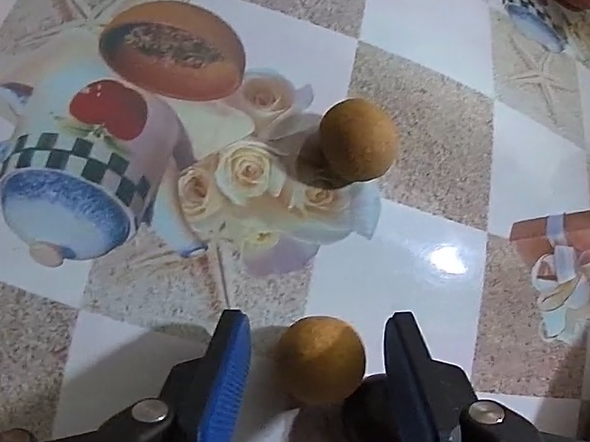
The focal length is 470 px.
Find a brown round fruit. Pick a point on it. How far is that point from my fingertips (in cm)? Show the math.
Where the fingertips would meet: at (311, 321), depth ≈ 13.1 cm
Brown round fruit: at (322, 361), depth ≈ 11.8 cm
Ahead = object depth - fingertip depth = 11.8 - 13.1 = -1.3 cm
Right of the fingertips ≈ 0.3 cm
Down from the fingertips ≈ 0.8 cm
Straight-line distance = sqrt(ahead^2 + right^2 + down^2) = sqrt((-1.3)^2 + 0.3^2 + 0.8^2) = 1.6 cm
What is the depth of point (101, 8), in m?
0.149
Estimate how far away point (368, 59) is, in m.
0.178
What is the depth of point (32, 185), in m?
0.125
